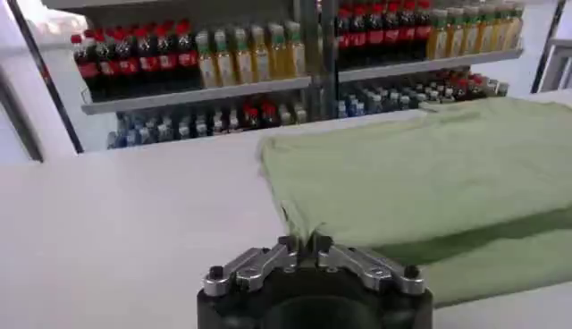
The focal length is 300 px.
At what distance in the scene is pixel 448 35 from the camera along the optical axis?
123.8cm

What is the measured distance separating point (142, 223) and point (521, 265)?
1.170ft

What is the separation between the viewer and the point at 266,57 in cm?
115.3

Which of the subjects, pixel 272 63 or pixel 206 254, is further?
pixel 272 63

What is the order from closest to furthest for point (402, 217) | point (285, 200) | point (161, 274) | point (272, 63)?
point (161, 274)
point (402, 217)
point (285, 200)
point (272, 63)

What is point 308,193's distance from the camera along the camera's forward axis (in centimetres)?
34.1

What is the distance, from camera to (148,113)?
137.1 centimetres

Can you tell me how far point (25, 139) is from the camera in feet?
5.465

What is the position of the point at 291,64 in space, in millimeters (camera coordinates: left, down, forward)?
(-20, -416, 1186)

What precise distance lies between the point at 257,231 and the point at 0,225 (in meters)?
0.305

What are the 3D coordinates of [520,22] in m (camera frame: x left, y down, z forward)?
(-1.012, -0.630, 1.269)

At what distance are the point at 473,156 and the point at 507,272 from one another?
20.6cm

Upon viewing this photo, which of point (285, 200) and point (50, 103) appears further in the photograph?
point (50, 103)

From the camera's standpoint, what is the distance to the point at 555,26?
120.0 cm

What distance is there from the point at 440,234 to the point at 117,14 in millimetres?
1496

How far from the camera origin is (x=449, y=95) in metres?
1.344

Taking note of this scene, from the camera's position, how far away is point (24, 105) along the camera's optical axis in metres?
1.626

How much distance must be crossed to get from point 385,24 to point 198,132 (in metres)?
0.892

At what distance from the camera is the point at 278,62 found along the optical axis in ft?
3.862

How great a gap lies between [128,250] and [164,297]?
3.13 inches

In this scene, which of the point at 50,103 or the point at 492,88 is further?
the point at 50,103

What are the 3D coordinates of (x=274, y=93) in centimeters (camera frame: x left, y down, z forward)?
(5.7, -35.6, 140.4)

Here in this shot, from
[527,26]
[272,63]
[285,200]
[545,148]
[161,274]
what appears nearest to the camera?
[161,274]
